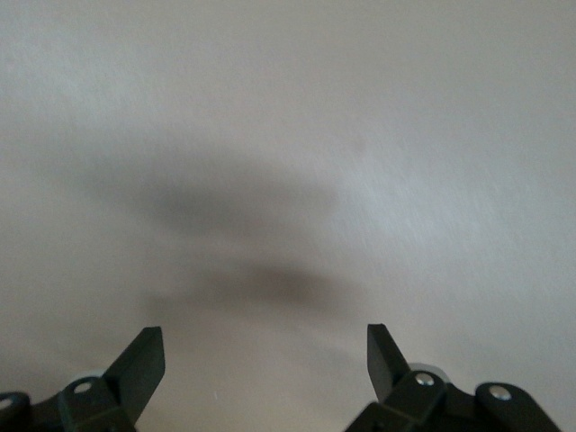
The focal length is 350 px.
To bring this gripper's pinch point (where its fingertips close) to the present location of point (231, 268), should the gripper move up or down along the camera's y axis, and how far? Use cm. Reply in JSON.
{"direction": "up", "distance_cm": 2.7}

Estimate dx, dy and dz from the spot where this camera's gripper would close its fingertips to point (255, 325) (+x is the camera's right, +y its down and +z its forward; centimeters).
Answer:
(-1.2, 0.9, 5.9)

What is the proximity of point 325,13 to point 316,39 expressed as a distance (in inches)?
0.63

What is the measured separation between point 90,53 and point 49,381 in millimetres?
220

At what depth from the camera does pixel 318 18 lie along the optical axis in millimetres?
211

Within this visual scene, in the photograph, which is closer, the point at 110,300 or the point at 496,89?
the point at 496,89

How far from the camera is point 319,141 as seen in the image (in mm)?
214

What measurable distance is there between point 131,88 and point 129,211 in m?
0.08

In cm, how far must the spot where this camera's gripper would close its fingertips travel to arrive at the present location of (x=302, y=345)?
6.4

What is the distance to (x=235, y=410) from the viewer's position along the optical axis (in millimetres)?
226

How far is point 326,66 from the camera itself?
8.36 inches

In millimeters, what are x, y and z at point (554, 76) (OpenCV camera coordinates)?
(156, -83, 203)

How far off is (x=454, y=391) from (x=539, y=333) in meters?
0.14

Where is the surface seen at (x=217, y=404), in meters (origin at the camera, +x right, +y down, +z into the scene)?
(-0.048, 0.123, 0.226)

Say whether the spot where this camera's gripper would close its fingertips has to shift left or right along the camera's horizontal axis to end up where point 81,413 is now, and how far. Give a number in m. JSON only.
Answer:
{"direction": "left", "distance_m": 0.047}

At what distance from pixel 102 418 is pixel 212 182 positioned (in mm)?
151

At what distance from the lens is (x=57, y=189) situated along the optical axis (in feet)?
0.75

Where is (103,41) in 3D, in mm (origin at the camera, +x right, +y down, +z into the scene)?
(-120, -113, 221)

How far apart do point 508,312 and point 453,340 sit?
3.7cm

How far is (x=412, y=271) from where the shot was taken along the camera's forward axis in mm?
214

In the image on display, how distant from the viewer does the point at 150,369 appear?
5.32 inches

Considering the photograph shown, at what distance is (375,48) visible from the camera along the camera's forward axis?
0.21 meters

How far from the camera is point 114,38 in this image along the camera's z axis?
221 mm
